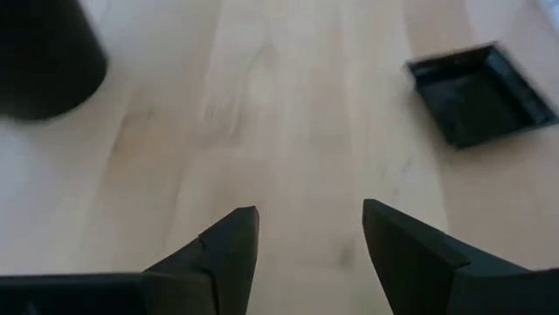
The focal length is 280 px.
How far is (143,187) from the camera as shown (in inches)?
6.28

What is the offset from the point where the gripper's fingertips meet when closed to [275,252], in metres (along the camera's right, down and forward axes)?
(-0.013, 0.026, 0.030)

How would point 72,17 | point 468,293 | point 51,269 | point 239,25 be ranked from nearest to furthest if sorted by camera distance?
point 468,293 < point 51,269 < point 72,17 < point 239,25

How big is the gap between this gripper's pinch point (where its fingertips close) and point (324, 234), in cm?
3.9

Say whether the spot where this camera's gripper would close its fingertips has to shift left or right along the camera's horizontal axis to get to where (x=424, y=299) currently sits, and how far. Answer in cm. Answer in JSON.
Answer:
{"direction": "right", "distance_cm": 2.4}

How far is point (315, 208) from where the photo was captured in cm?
14.9

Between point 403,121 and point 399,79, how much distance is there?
0.03 meters

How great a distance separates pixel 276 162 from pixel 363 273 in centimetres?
7.3

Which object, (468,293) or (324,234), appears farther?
(324,234)

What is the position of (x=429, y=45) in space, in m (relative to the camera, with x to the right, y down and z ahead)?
(0.105, -0.082, 0.199)

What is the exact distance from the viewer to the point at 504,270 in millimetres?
55

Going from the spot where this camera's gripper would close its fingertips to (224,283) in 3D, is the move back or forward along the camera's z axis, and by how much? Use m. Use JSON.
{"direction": "back", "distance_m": 0.044}

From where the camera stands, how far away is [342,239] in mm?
141

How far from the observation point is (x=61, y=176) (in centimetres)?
16.5

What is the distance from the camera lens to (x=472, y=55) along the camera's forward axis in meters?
0.18

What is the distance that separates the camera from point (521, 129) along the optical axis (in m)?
0.15

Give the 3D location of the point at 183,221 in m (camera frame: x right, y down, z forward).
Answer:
(-0.052, 0.032, 0.149)

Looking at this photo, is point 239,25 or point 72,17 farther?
point 239,25

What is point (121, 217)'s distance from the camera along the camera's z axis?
0.498ft

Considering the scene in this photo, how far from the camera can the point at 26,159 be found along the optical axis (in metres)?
0.17

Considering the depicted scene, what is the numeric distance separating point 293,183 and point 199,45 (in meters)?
0.13

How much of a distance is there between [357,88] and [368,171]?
0.194 feet

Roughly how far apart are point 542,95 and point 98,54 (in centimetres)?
28.4

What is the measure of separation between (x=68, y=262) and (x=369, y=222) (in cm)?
14.9

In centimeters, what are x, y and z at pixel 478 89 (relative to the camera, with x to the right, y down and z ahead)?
(12.2, -4.4, 17.3)

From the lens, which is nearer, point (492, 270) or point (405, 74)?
point (492, 270)

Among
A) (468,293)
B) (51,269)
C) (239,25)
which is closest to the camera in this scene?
(468,293)
